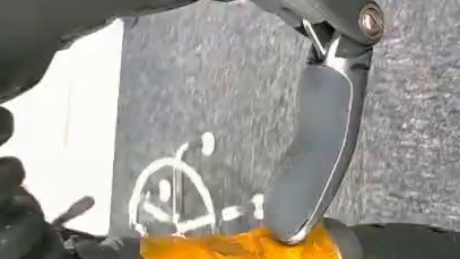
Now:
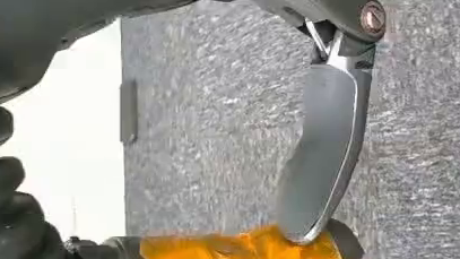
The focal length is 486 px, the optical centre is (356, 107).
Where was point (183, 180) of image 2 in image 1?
[180, 70]
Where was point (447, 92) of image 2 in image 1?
[456, 31]
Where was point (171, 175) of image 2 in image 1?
[168, 63]
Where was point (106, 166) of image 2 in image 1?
[104, 44]
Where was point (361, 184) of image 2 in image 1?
hidden
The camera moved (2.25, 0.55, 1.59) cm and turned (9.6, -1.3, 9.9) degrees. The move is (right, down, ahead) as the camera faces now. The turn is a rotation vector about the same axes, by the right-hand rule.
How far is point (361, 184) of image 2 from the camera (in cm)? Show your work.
Same point in image 1: hidden, so can't triangulate
Depth: about 85.6 cm
